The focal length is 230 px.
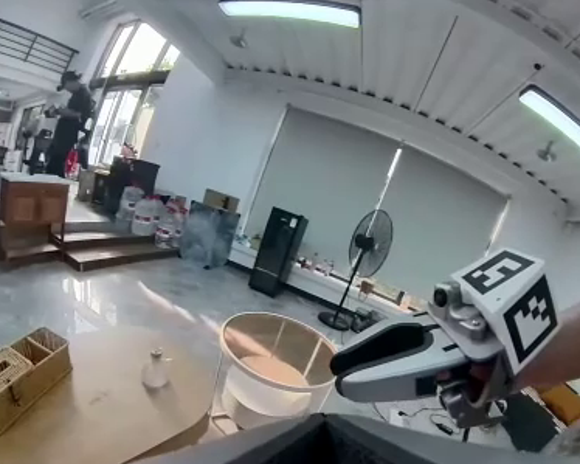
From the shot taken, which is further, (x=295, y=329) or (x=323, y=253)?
(x=323, y=253)

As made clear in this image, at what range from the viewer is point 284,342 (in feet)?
4.395

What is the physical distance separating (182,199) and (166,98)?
2.115 metres

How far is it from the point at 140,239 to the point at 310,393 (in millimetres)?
2878

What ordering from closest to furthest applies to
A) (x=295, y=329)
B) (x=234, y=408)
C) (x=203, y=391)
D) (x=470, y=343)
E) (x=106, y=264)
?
(x=470, y=343) < (x=203, y=391) < (x=234, y=408) < (x=295, y=329) < (x=106, y=264)

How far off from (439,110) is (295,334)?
3072 millimetres

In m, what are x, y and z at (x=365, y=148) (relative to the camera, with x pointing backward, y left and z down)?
(-3.277, -1.028, -1.225)

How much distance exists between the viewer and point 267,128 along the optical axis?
11.722ft

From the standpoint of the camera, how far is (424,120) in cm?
285.5

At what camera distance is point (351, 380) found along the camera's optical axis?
145 mm

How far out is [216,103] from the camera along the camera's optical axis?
3777 millimetres

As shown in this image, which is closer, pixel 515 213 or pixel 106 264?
pixel 106 264

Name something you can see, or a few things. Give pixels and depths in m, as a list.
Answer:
- bottle (154, 370): 0.551 m

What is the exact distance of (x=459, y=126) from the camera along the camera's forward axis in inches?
102.12

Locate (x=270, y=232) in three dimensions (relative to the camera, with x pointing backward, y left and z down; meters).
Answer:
(-2.877, 0.234, -0.004)

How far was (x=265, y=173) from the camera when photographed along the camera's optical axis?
3.599 meters

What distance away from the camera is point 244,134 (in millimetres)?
3649

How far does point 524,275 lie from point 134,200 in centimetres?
379.9
